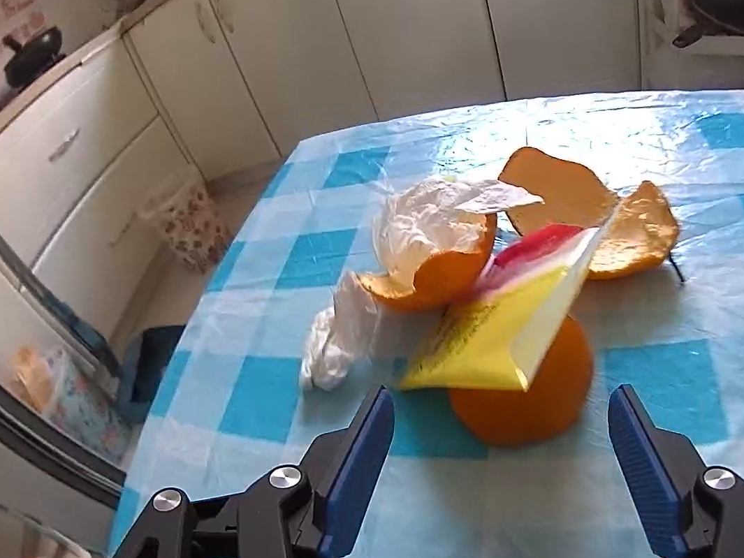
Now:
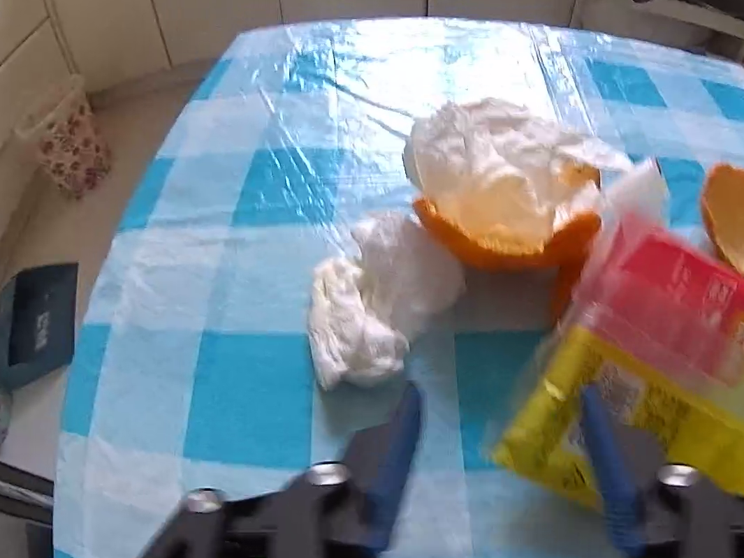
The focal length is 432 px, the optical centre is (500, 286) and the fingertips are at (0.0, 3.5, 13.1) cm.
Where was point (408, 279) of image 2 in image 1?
[347, 315]
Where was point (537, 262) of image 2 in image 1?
[427, 298]
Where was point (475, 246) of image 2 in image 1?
[374, 293]
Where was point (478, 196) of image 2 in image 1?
[399, 257]
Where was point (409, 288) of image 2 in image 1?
[349, 321]
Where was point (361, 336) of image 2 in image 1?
[320, 356]
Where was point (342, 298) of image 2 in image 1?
[319, 332]
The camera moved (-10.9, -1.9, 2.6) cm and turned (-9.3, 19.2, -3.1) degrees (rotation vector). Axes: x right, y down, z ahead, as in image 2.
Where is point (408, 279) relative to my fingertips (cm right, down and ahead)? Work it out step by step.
Match in image 1: (347, 315)
Lens distortion: small
With the camera's turn undone = (347, 315) rotated by (9.3, -19.2, 3.1) degrees = (153, 228)
Parallax in x = 153 - 408 = -255 px
Pixels from centre = 153 - 500 = -347 px
Depth = (focal length * move right - pixels from centre * move ahead) / parallax = (432 * (-10.9) - (-347) * 2.6) / (-255) = (-4708.8 - (-902.2)) / (-255) = -3806.6 / (-255) = 14.9 cm
Right of the camera = (x - centre x) * depth / focal length = (408 - 500) * 14.9 / 432 = -3.2 cm
Down from the camera = (y - centre y) * depth / focal length = (279 - 286) * 14.9 / 432 = -0.2 cm
Offset = (right, down, depth) - fingertips = (-3.2, -0.2, 14.9) - (0.0, 3.5, 13.1) = (-3.2, -3.7, 1.8) cm
Between the fingers? no
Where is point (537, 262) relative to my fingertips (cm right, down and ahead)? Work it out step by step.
Match in image 1: (427, 298)
Lens distortion: small
With the camera's turn undone = (427, 298) rotated by (9.3, -19.2, 3.1) degrees = (262, 215)
Parallax in x = 262 - 537 = -275 px
Pixels from centre = 262 - 500 = -238 px
Depth = (focal length * move right - pixels from centre * move ahead) / parallax = (432 * (-10.9) - (-238) * 2.6) / (-275) = (-4708.8 - (-618.8)) / (-275) = -4090 / (-275) = 14.9 cm
Right of the camera = (x - centre x) * depth / focal length = (537 - 500) * 14.9 / 432 = 1.3 cm
Down from the camera = (y - centre y) * depth / focal length = (262 - 286) * 14.9 / 432 = -0.8 cm
Offset = (right, down, depth) - fingertips = (1.3, -0.8, 14.9) - (0.0, 3.5, 13.1) = (1.3, -4.3, 1.8) cm
Between the fingers? no
